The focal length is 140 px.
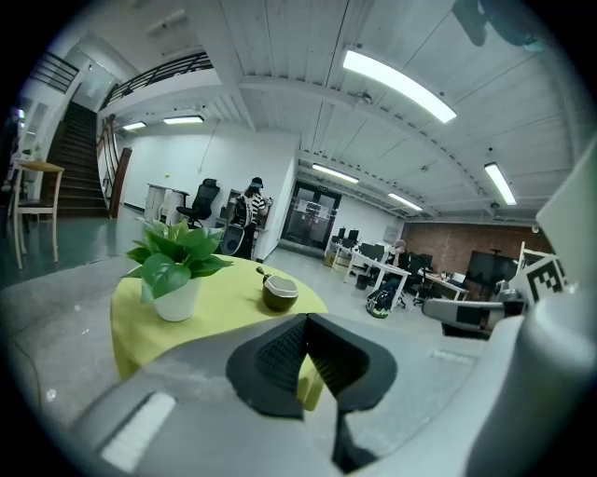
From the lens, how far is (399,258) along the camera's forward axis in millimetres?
2238

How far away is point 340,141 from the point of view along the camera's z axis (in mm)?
2316

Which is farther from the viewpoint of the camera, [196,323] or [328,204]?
[328,204]

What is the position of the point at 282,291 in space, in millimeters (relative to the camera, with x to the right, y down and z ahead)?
(-46, 122, 327)

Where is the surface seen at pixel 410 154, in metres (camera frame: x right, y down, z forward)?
(1.924, -1.522, 1.863)

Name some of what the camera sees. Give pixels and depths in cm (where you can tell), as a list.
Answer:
- spoon handle (261,271)
- cup (280,293): 32.4 cm

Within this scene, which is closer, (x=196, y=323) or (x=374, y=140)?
(x=196, y=323)

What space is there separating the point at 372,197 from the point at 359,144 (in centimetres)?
223.8

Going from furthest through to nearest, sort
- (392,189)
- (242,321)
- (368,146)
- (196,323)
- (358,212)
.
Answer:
(358,212), (392,189), (368,146), (242,321), (196,323)

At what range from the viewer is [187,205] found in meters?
2.41

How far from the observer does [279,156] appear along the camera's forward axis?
2.50 m

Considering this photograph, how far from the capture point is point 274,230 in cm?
314.0

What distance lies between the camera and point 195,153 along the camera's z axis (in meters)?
2.35

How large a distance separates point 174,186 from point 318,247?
4123mm

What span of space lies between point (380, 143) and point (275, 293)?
2.86 metres

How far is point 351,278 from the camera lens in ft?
11.14

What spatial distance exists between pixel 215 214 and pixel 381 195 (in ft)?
14.40

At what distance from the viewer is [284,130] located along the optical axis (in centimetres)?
245.1
